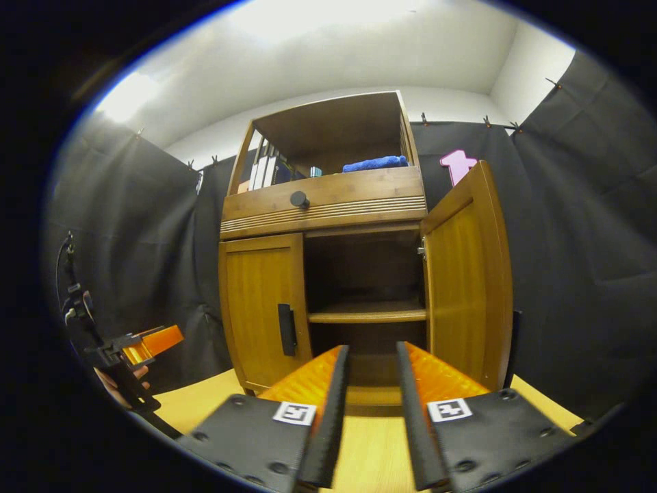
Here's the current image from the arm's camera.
distance from the spot at (241, 161) to the shelf near (367, 316)	0.723 m
camera-to-shelf near (367, 316) distance	0.494 m
which nearer the spot at (494, 325) vs the spot at (504, 148)	The spot at (494, 325)
the spot at (341, 92) depth from viewpoint	1.882 m
additional distance the spot at (241, 161) beyond the spot at (337, 181)	0.182 m
depth at the spot at (294, 292)	0.511 m
estimated 3D distance, the spot at (494, 325) to the spot at (304, 359)	0.455 m
